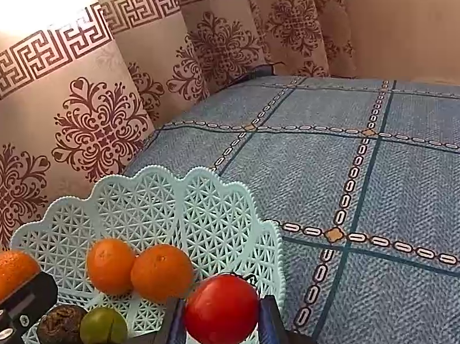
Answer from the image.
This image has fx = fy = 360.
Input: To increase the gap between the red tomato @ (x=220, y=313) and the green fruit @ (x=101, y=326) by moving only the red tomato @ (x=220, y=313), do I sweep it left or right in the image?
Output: right
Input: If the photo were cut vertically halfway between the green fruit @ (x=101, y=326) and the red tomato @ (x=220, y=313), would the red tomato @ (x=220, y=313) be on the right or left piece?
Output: right
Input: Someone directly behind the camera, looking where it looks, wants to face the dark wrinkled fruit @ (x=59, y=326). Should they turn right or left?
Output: left
